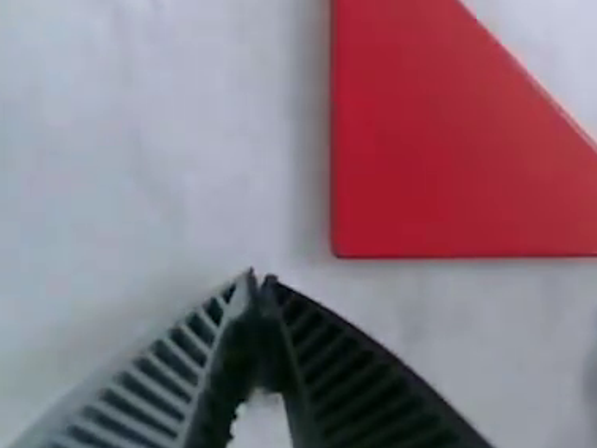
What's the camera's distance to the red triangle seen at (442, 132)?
12.5cm
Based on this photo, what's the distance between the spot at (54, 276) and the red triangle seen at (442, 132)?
7.4cm
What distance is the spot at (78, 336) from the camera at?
13.0cm
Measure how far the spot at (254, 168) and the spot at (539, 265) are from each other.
5.7cm
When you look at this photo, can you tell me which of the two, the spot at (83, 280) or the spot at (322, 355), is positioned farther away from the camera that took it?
the spot at (83, 280)
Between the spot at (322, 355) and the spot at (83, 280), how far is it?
4.8cm
